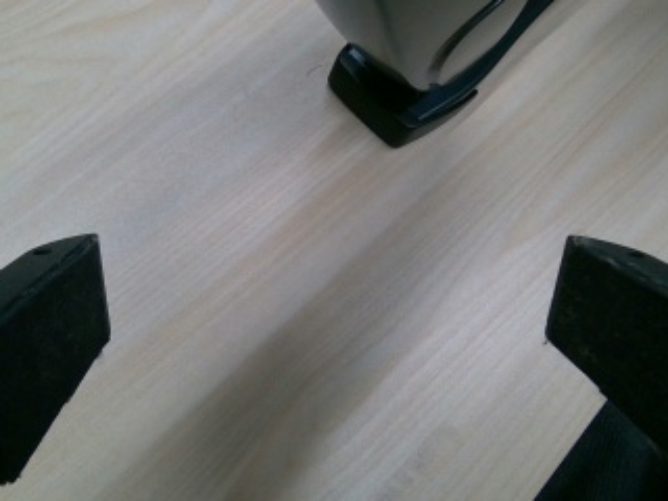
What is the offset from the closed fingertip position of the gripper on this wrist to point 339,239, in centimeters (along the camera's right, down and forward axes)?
(0.1, -0.7, 6.7)

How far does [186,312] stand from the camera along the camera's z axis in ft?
0.522

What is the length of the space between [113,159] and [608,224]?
210mm

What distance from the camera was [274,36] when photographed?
199 mm

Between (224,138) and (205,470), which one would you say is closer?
(205,470)

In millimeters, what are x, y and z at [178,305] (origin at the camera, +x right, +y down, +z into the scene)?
(-56, 20, 159)

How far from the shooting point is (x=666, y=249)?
0.210 meters

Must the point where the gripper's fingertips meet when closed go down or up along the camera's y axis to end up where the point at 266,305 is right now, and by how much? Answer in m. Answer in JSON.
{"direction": "down", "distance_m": 0.018}

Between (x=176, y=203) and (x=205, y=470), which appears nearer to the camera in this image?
(x=205, y=470)

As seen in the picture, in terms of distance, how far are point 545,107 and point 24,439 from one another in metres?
0.232

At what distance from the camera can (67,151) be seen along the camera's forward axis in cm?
16.5

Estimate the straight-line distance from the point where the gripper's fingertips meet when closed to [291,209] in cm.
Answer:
7.1

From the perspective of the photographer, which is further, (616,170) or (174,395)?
(616,170)

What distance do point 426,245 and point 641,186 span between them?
0.362 feet

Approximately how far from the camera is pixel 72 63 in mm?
176

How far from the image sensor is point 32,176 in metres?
0.160

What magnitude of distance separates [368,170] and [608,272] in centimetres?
11.8

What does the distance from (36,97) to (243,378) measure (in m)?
0.136

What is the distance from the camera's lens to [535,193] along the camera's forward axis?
20.4 centimetres

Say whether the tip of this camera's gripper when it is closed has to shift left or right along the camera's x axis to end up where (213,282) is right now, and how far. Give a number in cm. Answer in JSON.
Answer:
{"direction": "left", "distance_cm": 4.5}

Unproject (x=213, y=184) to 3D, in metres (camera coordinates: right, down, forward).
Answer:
(-0.047, -0.026, 0.174)

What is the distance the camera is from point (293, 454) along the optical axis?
0.505 feet

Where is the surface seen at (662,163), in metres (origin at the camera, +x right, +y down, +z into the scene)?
(0.153, -0.040, 0.223)

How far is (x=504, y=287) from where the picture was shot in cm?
18.9

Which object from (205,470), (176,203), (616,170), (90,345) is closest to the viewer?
(90,345)

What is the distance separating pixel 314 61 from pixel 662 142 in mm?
170

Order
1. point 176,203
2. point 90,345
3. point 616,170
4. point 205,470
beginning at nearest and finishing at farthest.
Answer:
1. point 90,345
2. point 205,470
3. point 176,203
4. point 616,170
